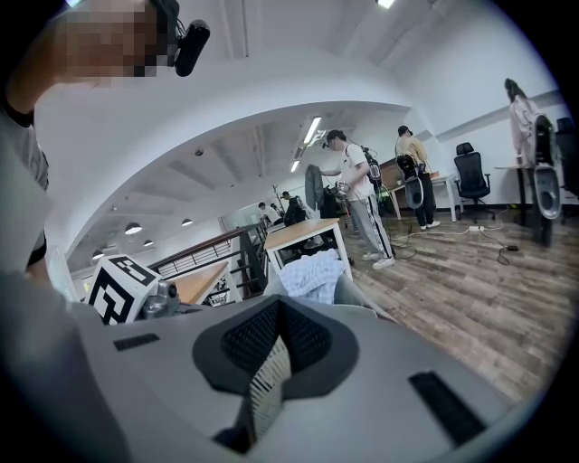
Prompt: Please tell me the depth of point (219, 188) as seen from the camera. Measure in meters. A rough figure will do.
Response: Roughly 4.85 meters.

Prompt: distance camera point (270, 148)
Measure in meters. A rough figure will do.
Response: Roughly 4.00 meters.

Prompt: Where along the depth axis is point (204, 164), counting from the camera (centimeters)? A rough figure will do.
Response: Roughly 344 centimeters.

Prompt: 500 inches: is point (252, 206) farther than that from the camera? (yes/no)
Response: No.

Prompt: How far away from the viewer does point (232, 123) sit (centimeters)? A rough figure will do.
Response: Roughly 115 centimeters.

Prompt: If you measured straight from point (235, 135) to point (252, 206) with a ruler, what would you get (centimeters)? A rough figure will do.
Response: Roughly 253 centimeters.

